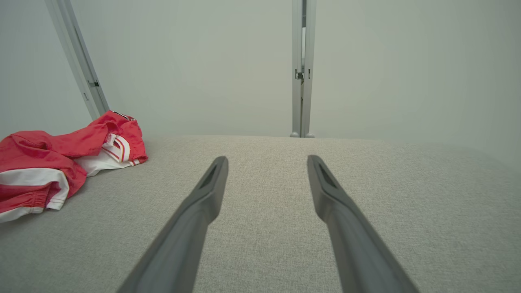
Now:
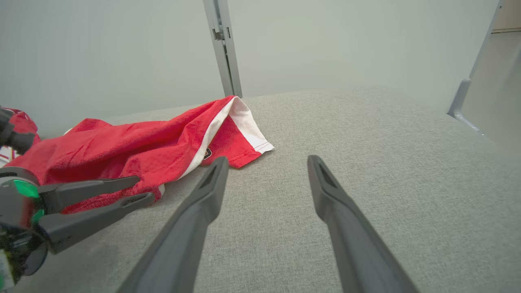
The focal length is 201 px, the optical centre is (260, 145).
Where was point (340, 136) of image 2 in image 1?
[437, 207]
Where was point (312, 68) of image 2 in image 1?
[389, 117]
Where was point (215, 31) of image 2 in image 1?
[296, 71]
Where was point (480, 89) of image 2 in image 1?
out of view
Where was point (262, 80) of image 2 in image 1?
[333, 121]
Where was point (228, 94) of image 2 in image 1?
[295, 129]
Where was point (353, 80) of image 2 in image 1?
[434, 135]
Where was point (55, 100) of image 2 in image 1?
[149, 110]
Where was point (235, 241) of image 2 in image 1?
out of view
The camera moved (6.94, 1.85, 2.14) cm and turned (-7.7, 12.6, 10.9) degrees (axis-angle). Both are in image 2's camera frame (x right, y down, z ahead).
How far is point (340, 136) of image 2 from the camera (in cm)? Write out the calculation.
Same point in image 1: (437, 207)
Lens distortion: too large to triangulate
Depth ≈ 31.1 cm
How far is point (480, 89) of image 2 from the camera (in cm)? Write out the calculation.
Same point in image 1: out of view, so can't triangulate
Depth ≈ 78.0 cm
